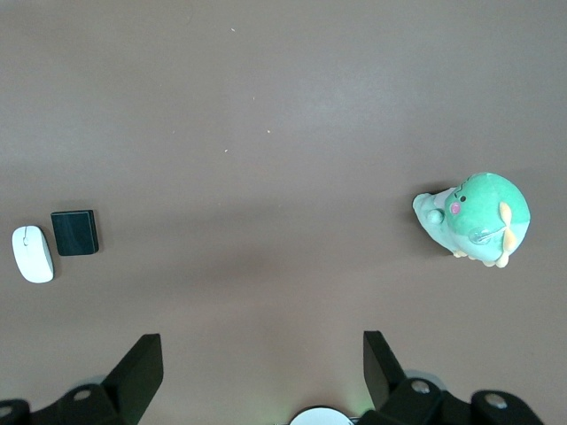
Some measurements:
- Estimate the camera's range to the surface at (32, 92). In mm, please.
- 600mm
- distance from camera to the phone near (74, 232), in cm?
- 62.9cm
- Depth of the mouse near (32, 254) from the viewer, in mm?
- 630mm
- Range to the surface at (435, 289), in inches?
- 25.7in
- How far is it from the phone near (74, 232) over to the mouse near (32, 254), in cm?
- 9.1cm
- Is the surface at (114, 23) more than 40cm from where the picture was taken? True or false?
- true
